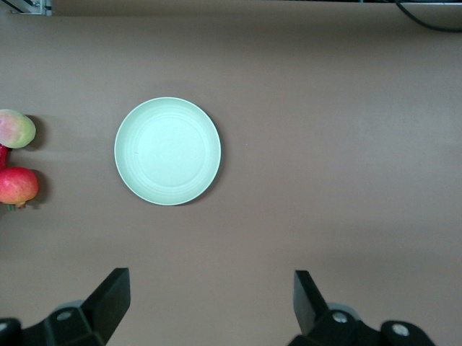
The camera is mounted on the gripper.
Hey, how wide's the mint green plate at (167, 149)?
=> 22.7 centimetres
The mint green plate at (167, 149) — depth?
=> 60.5 centimetres
